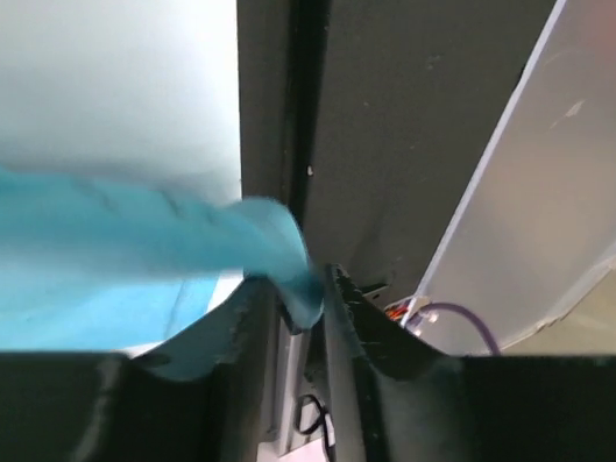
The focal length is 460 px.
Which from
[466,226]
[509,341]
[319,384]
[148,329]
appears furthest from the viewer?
[509,341]

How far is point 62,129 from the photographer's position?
15.4 cm

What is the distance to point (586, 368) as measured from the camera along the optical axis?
0.033 meters

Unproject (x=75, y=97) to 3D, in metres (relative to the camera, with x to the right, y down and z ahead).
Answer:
(-0.078, -0.045, 0.147)

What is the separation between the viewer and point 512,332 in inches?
27.04

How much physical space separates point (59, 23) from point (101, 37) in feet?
0.039

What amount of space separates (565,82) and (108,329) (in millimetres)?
294

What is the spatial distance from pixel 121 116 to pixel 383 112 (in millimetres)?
116

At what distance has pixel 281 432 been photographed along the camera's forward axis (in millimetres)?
541

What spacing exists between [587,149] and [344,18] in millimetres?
267

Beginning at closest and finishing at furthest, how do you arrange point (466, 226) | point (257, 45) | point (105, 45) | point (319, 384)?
point (105, 45) < point (257, 45) < point (466, 226) < point (319, 384)

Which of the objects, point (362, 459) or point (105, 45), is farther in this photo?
point (105, 45)

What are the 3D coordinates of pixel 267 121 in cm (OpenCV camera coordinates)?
(-1.8, -4.8, 19.3)

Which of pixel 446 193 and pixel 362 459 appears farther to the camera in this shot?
pixel 446 193

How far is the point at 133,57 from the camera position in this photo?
146 millimetres

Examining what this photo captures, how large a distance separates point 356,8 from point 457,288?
1.051 ft

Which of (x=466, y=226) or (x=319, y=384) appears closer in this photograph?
(x=466, y=226)

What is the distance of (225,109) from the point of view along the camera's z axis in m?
0.178

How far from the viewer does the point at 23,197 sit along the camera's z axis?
6.67 inches

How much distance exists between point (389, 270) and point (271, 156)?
0.165 m

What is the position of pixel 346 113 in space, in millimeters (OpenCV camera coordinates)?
(17, -54, 202)

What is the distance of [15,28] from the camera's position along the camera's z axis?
126 mm

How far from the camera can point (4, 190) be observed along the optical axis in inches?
6.47
